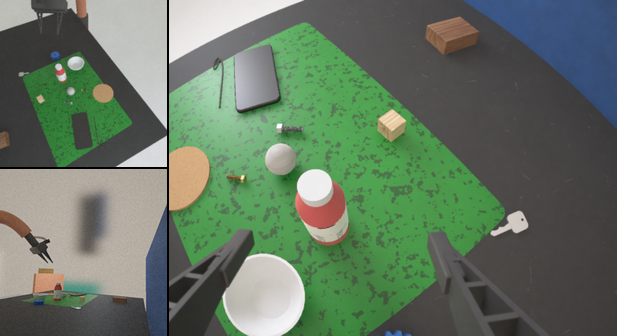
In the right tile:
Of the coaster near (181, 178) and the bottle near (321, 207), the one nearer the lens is the bottle.
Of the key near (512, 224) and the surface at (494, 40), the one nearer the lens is the key near (512, 224).
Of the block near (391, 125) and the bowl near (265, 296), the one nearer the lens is the bowl.
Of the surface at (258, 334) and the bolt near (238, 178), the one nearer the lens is the surface at (258, 334).
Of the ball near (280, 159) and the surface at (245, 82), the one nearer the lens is the ball near (280, 159).
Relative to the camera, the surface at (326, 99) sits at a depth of 43.9 cm.
